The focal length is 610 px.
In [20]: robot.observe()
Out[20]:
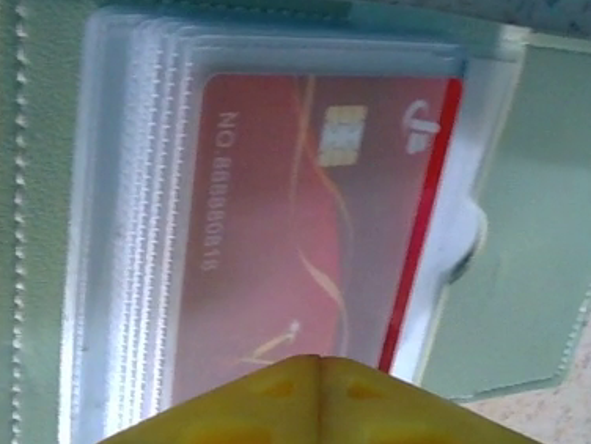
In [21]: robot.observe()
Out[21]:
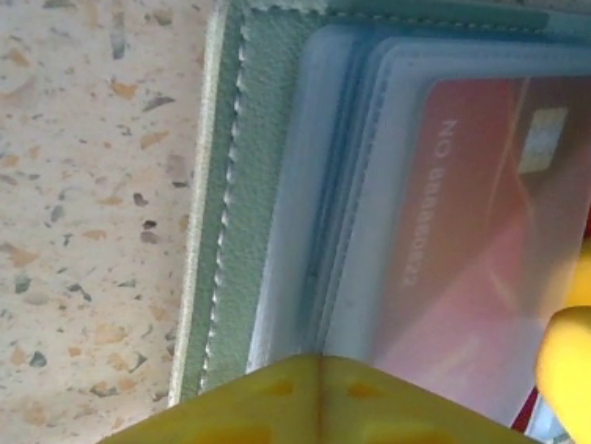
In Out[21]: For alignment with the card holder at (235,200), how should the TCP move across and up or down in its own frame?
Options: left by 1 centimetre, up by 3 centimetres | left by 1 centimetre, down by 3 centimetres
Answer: left by 1 centimetre, up by 3 centimetres
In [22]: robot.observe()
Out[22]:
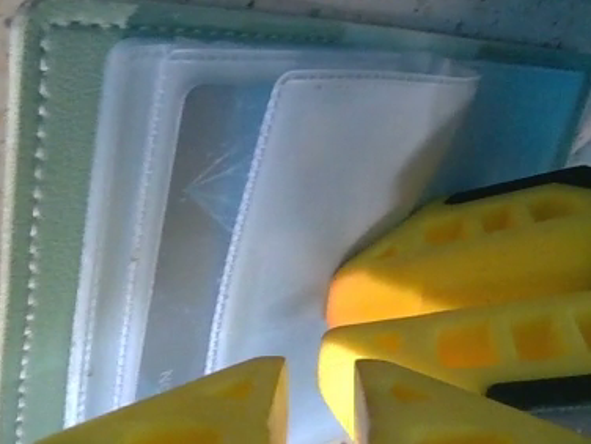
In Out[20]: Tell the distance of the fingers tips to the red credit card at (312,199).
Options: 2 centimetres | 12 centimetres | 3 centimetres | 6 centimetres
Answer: 3 centimetres
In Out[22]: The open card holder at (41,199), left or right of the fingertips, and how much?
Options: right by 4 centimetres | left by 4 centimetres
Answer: left by 4 centimetres
